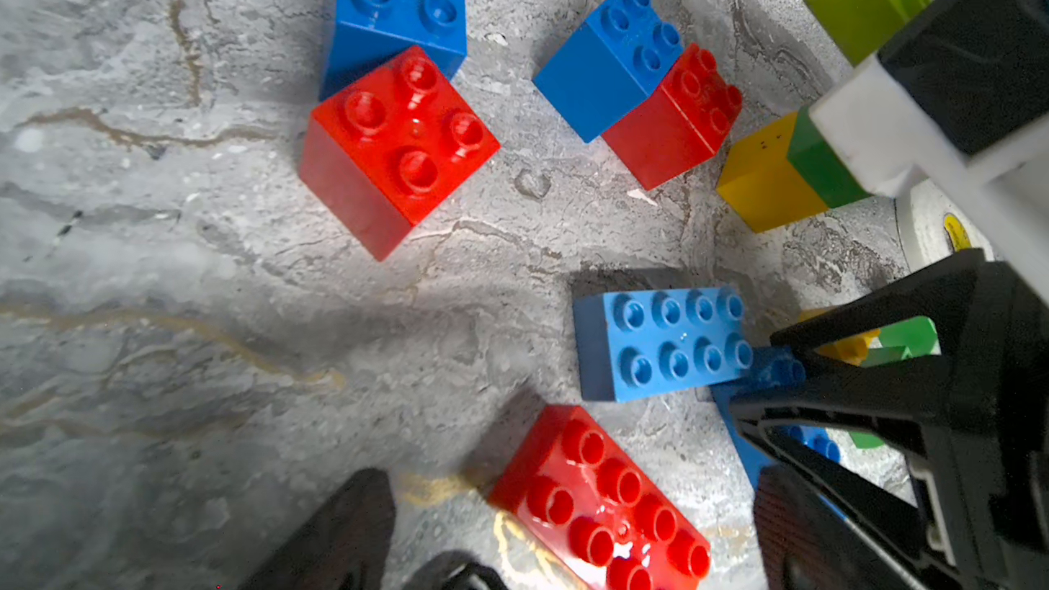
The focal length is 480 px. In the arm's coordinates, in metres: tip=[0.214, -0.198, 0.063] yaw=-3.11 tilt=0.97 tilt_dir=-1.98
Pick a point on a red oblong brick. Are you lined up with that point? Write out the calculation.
Red oblong brick: at (606, 526)
Where the gripper would land, going straight down: (478, 477)
Offset right in the image ≈ 0.031 m
Offset up in the image ≈ -0.012 m
Image right, in the arm's axes = (cos(yaw), sin(yaw)) = (cos(-3.11), sin(-3.11)) = (-1.000, -0.032)
Image up, in the arm's axes = (-sin(yaw), cos(yaw)) = (0.032, -1.000)
Move = offset right × image right + offset up × image up = 0.031 × (-1.000, -0.032) + (-0.012) × (0.032, -1.000) = (-0.031, 0.011) m
Target = tip + move = (0.214, -0.198) + (-0.031, 0.011) = (0.183, -0.187) m
Distance to move = √((-0.031)² + 0.011²) = 0.033 m
Lined up (within 0.02 m)? 0.033 ≥ 0.02, so no
